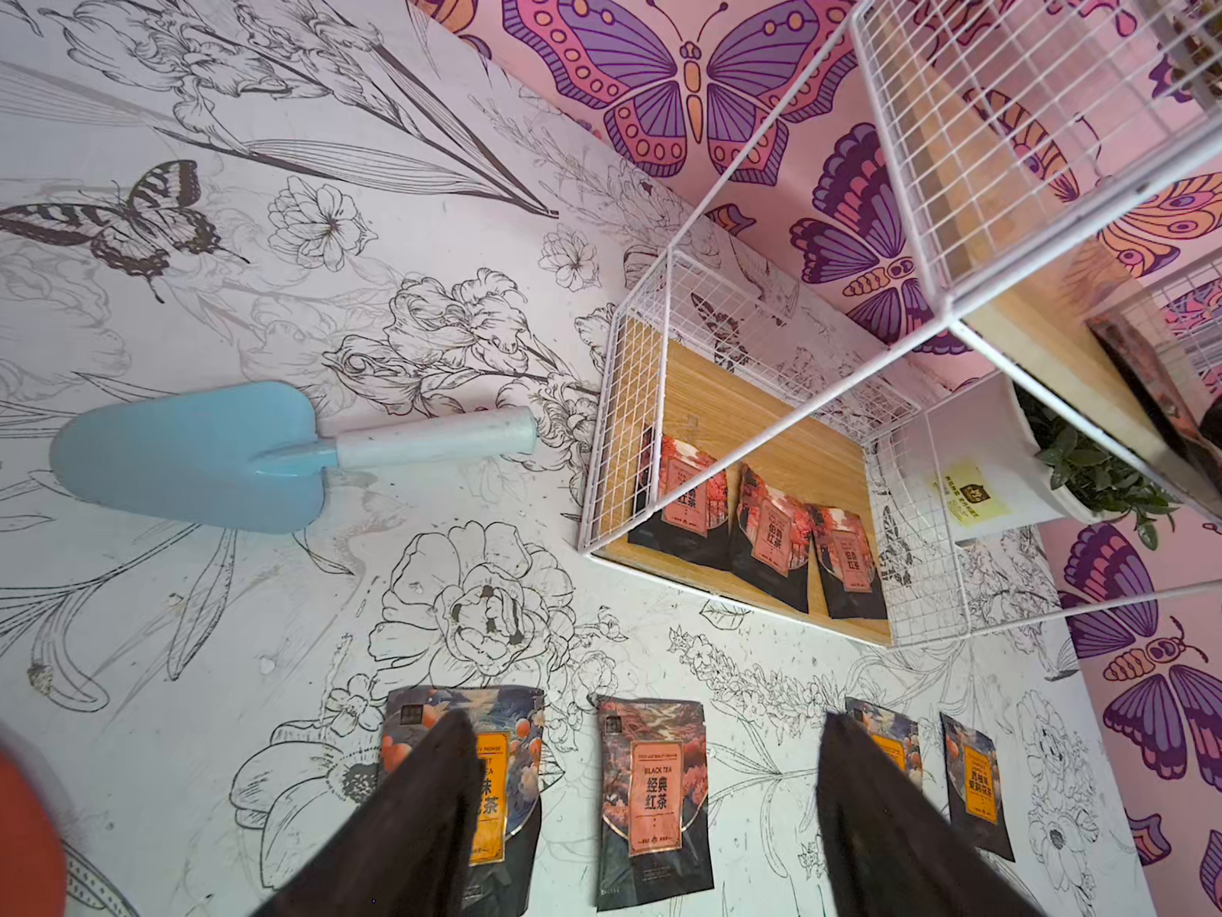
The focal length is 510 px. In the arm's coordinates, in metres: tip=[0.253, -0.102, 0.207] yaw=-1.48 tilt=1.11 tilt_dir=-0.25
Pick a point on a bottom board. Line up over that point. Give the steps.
Bottom board: at (800, 461)
Going straight down, the gripper lands at: (413, 761)
Gap right in the image: about 0.276 m
Gap up in the image: about 0.221 m
Image right, in the arm's axes = (cos(yaw), sin(yaw)) = (cos(-1.48), sin(-1.48)) = (0.091, -0.996)
Image up, in the arm's axes = (-sin(yaw), cos(yaw)) = (0.996, 0.091)
Move = gap right * image right + gap up * image up = 0.276 * (0.091, -0.996) + 0.221 * (0.996, 0.091) = (0.245, -0.255) m
Target = tip + move = (0.253, -0.102) + (0.245, -0.255) = (0.498, -0.357) m
Length of the move = sqrt(0.245^2 + (-0.255)^2) = 0.354 m
Lined up already (within 0.02 m)? 0.354 >= 0.02, so no
